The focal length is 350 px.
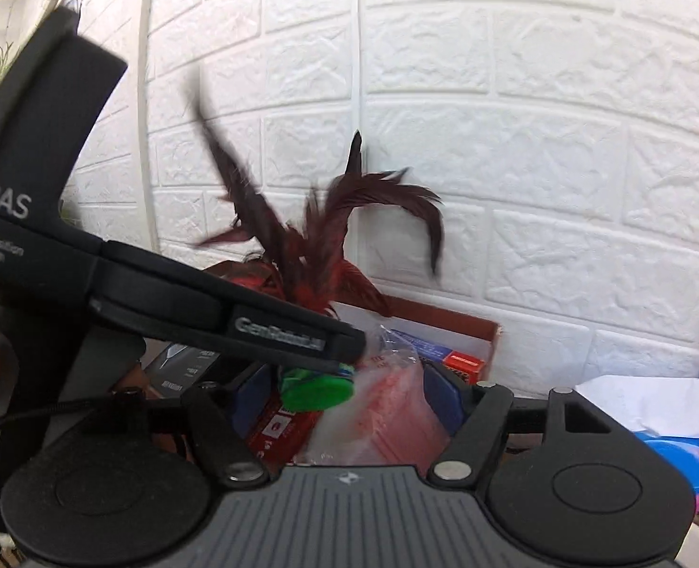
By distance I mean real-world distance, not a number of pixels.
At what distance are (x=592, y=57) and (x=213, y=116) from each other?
37.9cm

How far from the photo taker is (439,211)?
0.277 m

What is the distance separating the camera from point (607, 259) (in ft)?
0.725

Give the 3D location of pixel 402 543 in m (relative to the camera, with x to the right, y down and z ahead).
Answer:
(0.007, 0.037, 0.040)

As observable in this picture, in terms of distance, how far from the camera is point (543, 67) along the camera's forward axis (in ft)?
0.637

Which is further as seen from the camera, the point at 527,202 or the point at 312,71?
the point at 312,71

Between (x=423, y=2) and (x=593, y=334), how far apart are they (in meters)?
0.304

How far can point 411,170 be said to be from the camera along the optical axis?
27.6 centimetres

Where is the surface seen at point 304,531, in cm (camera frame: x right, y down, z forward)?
(-0.7, 3.6, 4.3)

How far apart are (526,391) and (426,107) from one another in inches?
10.32

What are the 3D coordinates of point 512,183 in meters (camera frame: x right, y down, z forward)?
(0.123, -0.076, 0.240)

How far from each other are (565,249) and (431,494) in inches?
9.73

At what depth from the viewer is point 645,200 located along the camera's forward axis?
190mm

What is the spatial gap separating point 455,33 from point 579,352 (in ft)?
0.914

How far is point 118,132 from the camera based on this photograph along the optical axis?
18.34 inches

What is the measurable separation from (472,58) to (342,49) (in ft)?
0.371

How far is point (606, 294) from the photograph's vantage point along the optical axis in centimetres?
22.9

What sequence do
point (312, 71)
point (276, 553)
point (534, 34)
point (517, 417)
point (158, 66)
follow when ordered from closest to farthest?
point (276, 553) → point (517, 417) → point (534, 34) → point (312, 71) → point (158, 66)

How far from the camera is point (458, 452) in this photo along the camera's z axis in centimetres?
6.3

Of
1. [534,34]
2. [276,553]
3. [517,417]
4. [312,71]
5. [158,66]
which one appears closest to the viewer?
[276,553]

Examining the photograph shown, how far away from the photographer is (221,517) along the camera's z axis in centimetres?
4.4

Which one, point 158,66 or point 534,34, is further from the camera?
point 158,66

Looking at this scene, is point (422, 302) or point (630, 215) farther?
point (422, 302)
